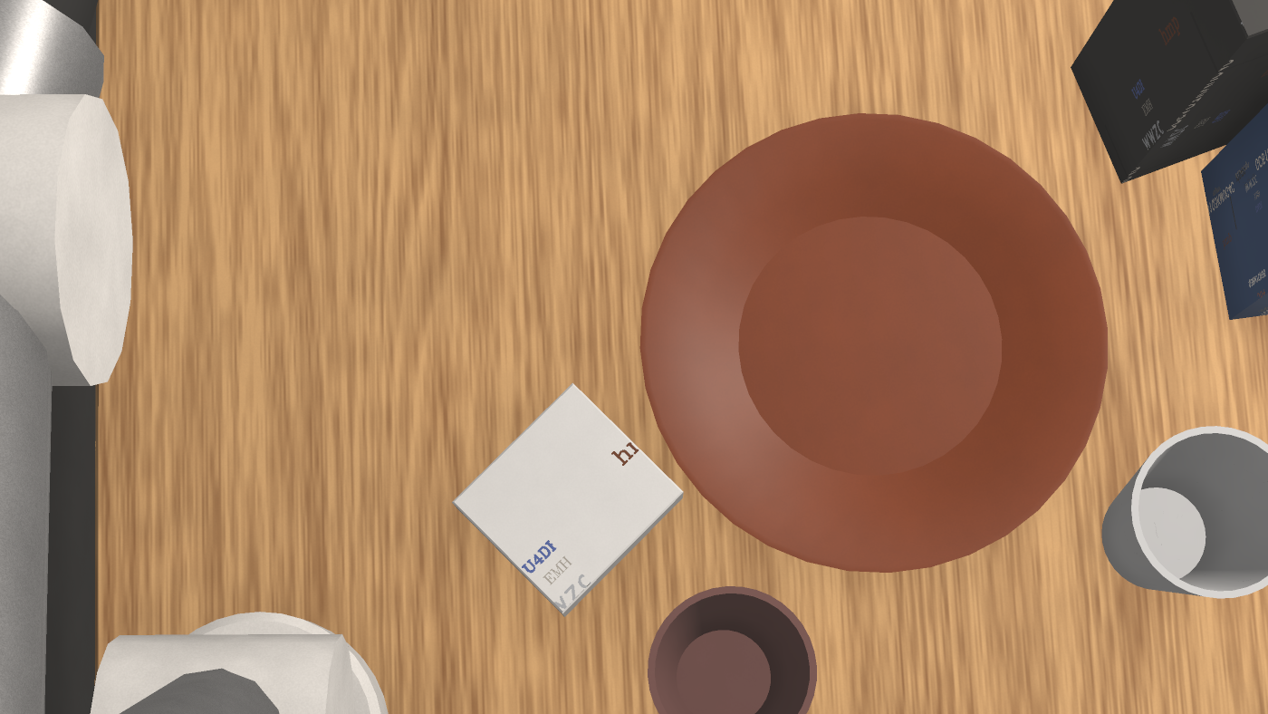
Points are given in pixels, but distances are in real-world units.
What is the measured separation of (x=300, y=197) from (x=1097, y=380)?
38.6cm

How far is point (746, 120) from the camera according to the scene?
0.988 meters

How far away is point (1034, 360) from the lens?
956mm

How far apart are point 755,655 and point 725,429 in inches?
4.11

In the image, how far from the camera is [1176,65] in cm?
85.7

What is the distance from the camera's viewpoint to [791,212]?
38.22 inches

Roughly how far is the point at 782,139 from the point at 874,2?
0.091m

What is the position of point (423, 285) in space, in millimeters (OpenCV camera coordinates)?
(-100, -34, 973)

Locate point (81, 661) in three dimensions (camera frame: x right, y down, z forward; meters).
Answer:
(-0.271, 0.150, 1.004)

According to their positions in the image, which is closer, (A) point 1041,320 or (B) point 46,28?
(B) point 46,28

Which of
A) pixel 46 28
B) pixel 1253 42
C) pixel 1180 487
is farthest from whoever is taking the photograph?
pixel 1180 487

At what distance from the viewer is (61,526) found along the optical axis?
3.214 ft

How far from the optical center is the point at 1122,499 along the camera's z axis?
0.885m

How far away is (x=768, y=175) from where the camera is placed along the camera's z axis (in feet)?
3.172

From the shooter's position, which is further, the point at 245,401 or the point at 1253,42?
the point at 245,401

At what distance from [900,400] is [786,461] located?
0.061 metres

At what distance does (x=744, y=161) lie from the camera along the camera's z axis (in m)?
0.964
